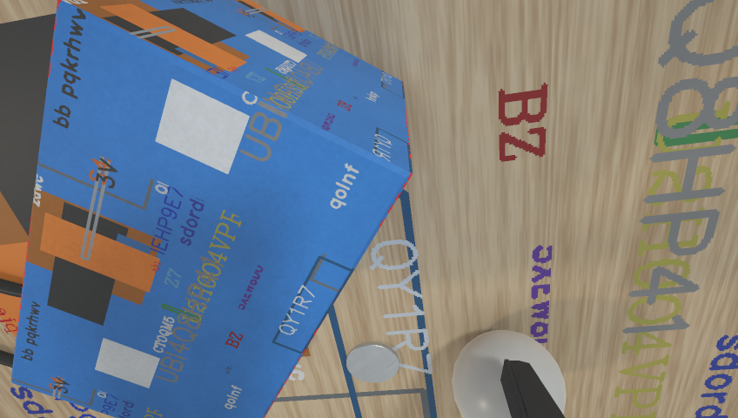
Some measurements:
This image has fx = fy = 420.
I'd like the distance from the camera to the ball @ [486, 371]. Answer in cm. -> Looks like 14 cm.
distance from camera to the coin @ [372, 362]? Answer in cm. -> 18 cm, roughly.
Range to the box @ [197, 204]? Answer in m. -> That's 0.07 m.
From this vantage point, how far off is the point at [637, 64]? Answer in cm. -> That's 12 cm.
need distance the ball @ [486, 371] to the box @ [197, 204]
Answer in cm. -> That's roughly 12 cm.
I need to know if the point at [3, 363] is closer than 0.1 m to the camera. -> No
